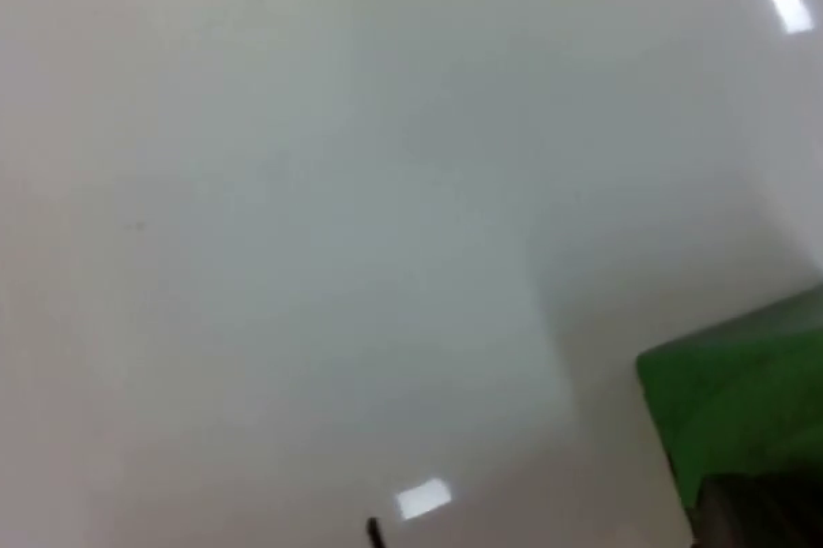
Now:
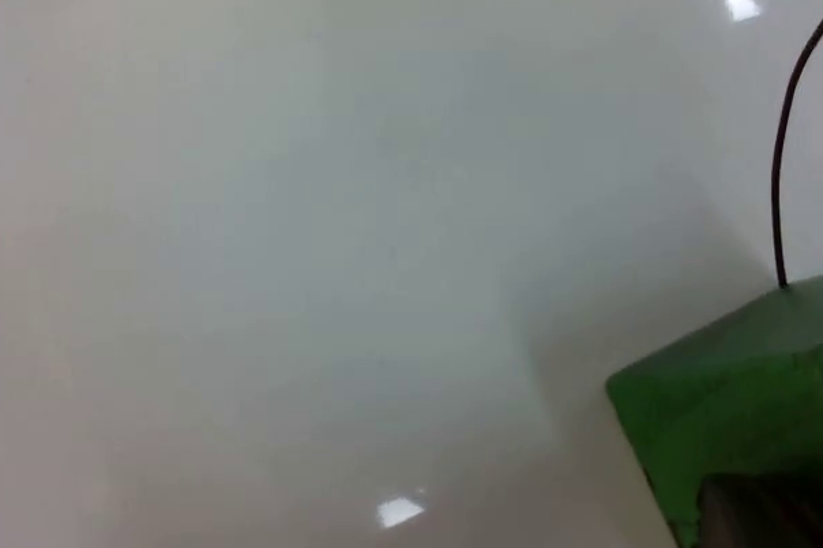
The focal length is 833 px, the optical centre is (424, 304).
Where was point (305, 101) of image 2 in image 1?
[484, 56]
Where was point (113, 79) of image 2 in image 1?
[311, 21]
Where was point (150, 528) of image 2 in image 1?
[334, 452]
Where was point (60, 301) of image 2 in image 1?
[259, 230]
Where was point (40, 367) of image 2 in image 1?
[239, 290]
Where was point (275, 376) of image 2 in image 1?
[449, 319]
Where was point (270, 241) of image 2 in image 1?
[448, 189]
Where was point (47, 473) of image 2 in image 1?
[243, 391]
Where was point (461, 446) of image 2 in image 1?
[617, 401]
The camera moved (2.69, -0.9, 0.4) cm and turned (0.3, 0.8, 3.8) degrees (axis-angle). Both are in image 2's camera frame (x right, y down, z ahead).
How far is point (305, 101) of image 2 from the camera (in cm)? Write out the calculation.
Match in image 1: (484, 56)
Lens distortion: small
Without the rotation = (484, 56) rotated by (-0.3, -0.8, -3.8) degrees = (456, 58)
Shift in x = 456 - 305 = 151 px
Pixels from centre = 456 - 424 = 32 px
Depth = (focal length · move right - pixels from centre · move ahead) / shift = (833 · 2.69 - 32 · 0.4) / 151 = (2240.77 - 12.8) / 151 = 2227.97 / 151 = 14.8 cm
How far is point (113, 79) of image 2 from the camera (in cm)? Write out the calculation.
Match in image 1: (311, 21)
Lens distortion: small
Without the rotation = (311, 21) rotated by (-0.3, -0.8, -3.8) degrees = (281, 34)
Shift in x = 281 - 113 = 168 px
Pixels from centre = 281 - 424 = -143 px
Depth = (focal length · move right - pixels from centre · move ahead) / shift = (833 · 2.69 - (-143) · 0.4) / 168 = (2240.77 - (-57.2)) / 168 = 2297.97 / 168 = 13.7 cm
